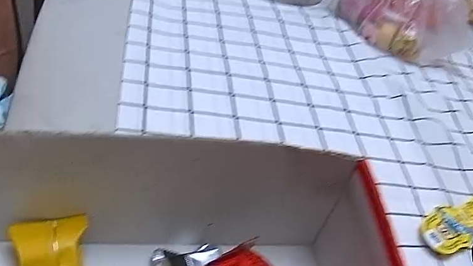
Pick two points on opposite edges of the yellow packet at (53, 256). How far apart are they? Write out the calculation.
Real size ≈ 4.8 cm
Edge pixels: (16, 262), (83, 253)
Apparent size = √((83 − 16)² + (262 − 253)²) = 68 px
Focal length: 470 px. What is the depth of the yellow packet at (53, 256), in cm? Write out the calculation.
Distance from the camera = focal length × real size ÷ apparent size = 470 × 4.8 ÷ 68 = 33.2 cm
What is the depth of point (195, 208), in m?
0.34
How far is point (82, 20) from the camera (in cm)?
56.7
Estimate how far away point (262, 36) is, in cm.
60.7
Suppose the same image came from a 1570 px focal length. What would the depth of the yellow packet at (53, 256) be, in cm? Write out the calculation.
Distance from the camera = focal length × real size ÷ apparent size = 1570 × 4.8 ÷ 68 = 110.8 cm
